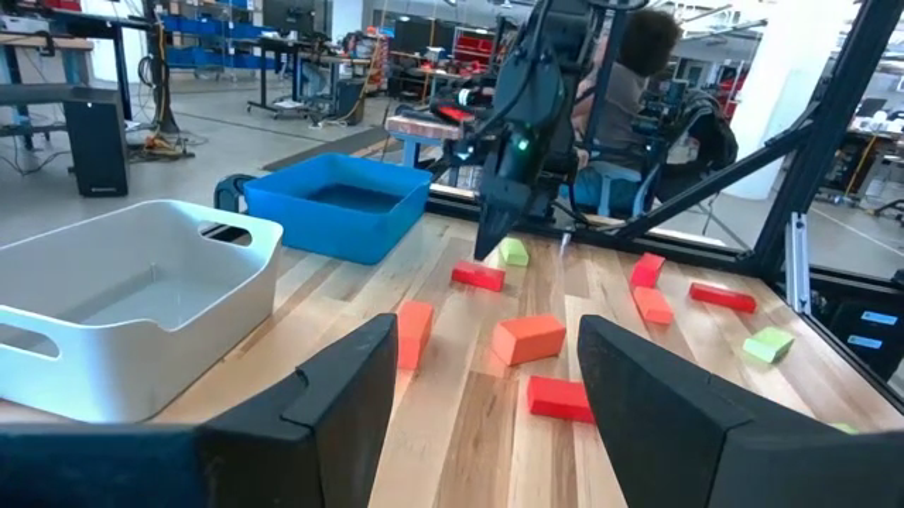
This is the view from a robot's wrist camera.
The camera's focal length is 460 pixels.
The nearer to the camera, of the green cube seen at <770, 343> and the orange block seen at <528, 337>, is the orange block.
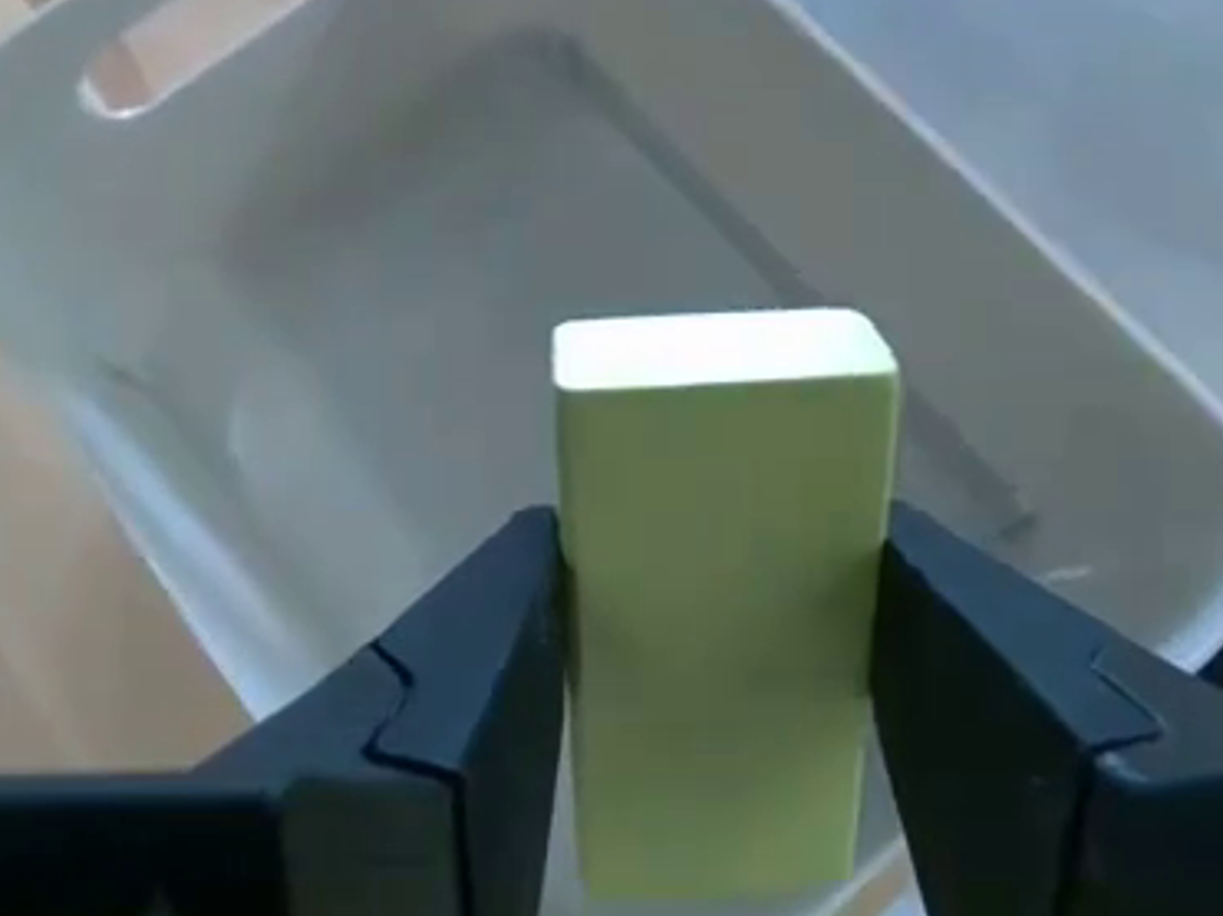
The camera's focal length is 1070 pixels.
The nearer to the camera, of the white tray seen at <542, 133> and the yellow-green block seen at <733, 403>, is the yellow-green block.
